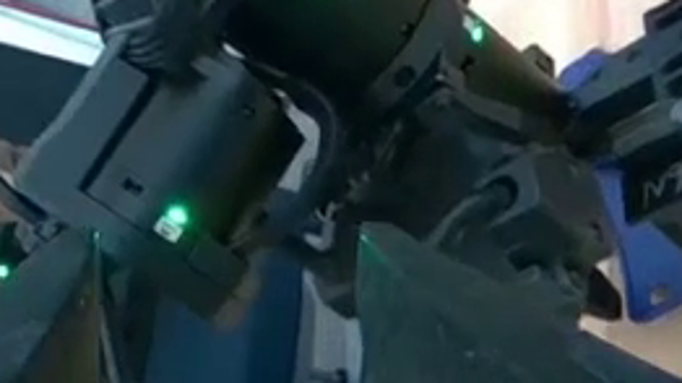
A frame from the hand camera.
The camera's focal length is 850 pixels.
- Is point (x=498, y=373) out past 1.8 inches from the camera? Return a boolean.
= True
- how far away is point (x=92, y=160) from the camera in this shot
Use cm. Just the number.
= 23.8
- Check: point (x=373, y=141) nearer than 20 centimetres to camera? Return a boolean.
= False
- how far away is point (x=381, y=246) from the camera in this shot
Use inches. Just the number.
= 4.1
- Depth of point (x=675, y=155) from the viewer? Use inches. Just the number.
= 11.6
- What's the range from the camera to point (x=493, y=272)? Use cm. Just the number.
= 25.0
